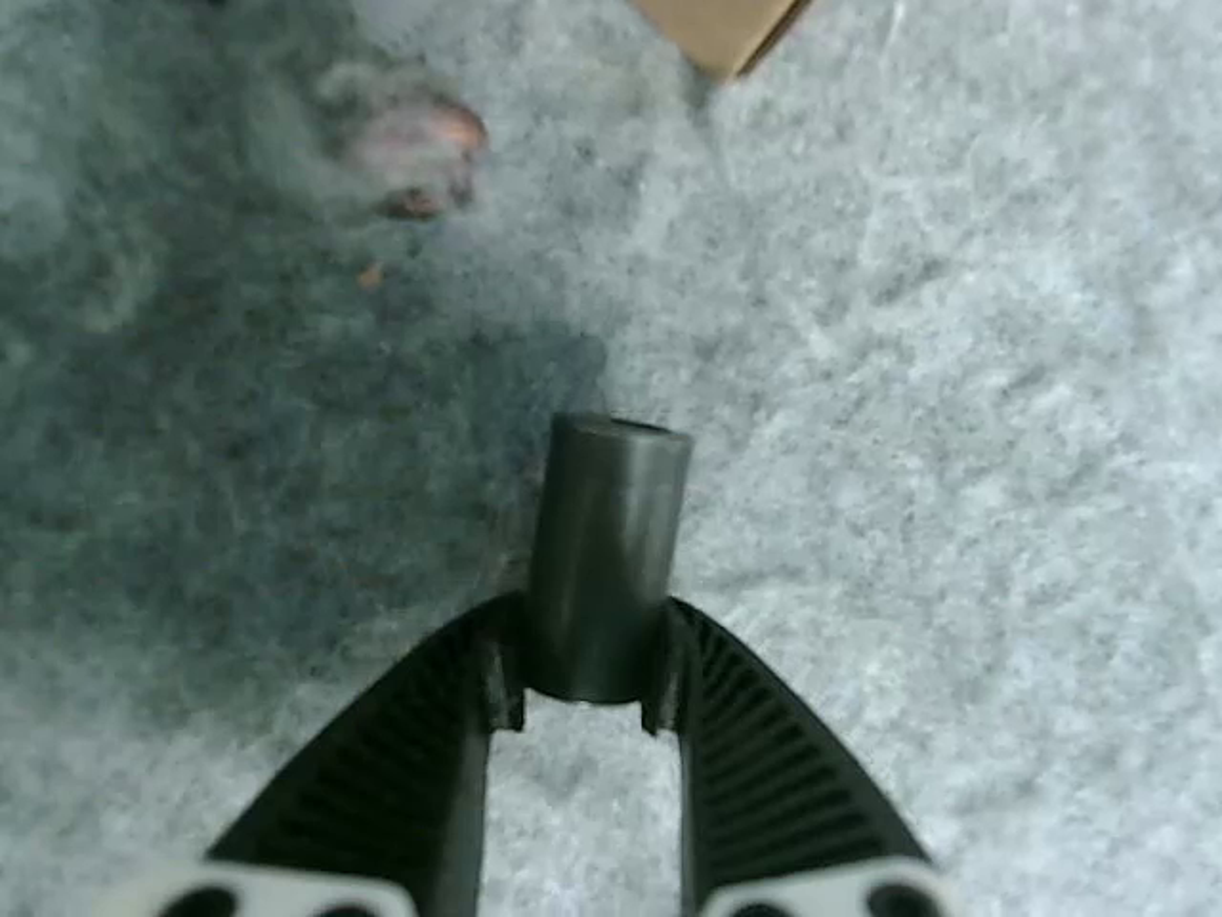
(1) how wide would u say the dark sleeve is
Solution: Around 19 mm.
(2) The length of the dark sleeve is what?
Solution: Around 37 mm.
